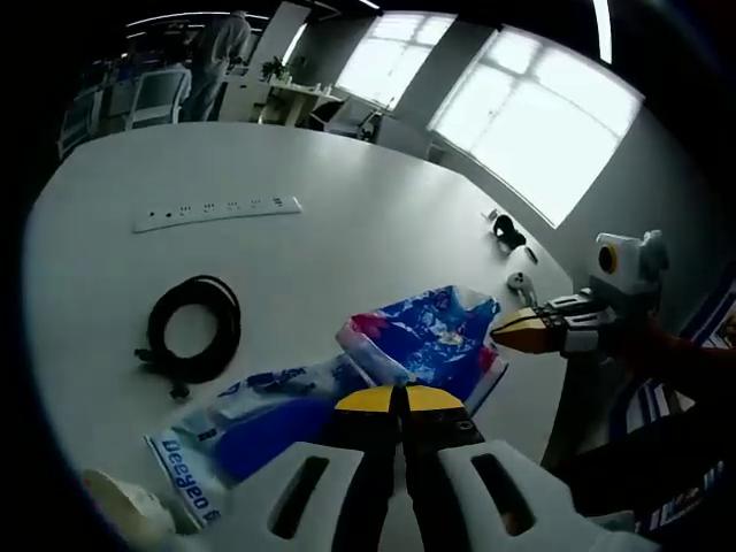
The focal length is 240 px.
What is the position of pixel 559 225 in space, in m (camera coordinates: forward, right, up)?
(1.691, 1.437, 0.487)

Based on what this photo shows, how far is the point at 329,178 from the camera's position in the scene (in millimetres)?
534

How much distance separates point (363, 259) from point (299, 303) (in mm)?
143

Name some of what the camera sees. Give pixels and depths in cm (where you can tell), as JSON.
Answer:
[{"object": "paper cup", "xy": [121, 506]}, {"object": "white bench", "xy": [368, 219], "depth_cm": 47.9}, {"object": "white power strip", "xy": [216, 212], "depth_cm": 28.9}]

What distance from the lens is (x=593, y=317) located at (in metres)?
0.162

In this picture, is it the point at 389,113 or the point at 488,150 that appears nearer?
the point at 488,150

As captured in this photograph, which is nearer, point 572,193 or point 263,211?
point 263,211

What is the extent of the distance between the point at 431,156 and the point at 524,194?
3.223 ft

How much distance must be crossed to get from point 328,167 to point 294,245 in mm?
360

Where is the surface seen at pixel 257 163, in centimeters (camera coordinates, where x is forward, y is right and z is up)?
(43.6, -30.1, 26.5)

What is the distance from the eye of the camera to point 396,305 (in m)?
0.178

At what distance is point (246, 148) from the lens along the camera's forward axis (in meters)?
0.467

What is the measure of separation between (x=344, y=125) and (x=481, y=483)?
100.33 inches

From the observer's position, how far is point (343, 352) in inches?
9.89

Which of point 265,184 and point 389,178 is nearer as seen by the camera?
point 265,184

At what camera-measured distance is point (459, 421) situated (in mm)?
77

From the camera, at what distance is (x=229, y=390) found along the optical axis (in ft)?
0.506

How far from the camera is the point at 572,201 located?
157.7cm
